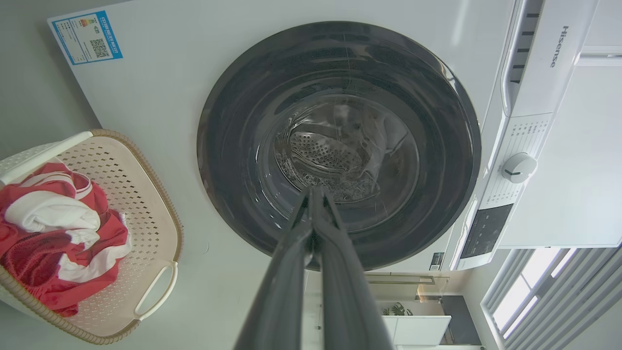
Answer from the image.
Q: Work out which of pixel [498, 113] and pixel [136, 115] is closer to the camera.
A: pixel [498, 113]
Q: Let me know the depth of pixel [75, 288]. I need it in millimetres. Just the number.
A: 364
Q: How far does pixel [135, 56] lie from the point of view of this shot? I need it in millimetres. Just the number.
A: 377
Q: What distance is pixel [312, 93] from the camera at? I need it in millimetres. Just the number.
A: 396
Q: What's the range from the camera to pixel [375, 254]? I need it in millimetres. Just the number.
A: 518
